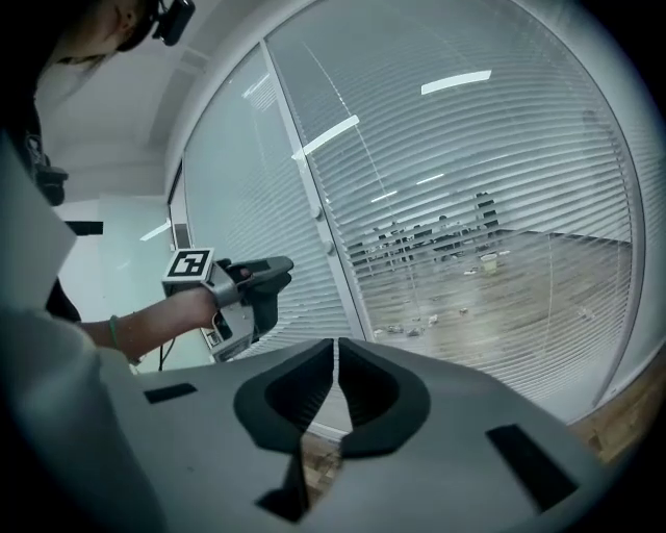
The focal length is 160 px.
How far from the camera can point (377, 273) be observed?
392 millimetres

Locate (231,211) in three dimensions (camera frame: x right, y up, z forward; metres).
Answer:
(-0.483, 0.251, 0.647)

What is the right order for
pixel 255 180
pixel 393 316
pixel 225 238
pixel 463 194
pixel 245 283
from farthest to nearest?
pixel 225 238
pixel 255 180
pixel 393 316
pixel 463 194
pixel 245 283

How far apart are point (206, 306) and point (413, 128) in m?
0.53

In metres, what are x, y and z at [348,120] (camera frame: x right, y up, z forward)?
(0.040, 0.399, 0.343)

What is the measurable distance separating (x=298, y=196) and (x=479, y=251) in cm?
50.3

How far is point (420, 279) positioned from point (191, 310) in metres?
0.43

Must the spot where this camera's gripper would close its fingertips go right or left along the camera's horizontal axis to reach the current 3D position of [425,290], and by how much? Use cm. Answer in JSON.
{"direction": "right", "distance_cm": 22.6}

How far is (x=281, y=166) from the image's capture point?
1.544 ft

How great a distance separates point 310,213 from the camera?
44.9 cm

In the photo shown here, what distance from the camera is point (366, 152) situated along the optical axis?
0.34 metres

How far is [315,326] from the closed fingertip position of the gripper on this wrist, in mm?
446

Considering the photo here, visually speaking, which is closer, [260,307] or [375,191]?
[260,307]

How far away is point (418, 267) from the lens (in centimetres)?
34.5

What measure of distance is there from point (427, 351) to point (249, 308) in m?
0.43

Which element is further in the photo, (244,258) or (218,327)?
(244,258)

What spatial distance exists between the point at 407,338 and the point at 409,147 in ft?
1.58

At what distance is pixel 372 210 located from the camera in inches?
14.76

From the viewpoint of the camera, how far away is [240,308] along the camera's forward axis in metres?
0.18

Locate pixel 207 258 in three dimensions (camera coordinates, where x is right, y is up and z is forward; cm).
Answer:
(-17.5, 0.9, 18.4)

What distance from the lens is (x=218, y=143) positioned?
0.65m

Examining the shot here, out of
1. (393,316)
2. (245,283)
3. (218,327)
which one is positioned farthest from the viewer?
(393,316)

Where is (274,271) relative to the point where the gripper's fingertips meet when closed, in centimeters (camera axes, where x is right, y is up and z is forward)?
(-8.7, 4.3, 13.3)

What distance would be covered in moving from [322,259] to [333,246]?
6.5cm

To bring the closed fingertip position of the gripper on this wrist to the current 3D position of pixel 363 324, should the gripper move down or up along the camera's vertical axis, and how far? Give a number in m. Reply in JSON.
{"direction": "down", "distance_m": 0.114}

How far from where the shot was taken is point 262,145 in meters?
0.50
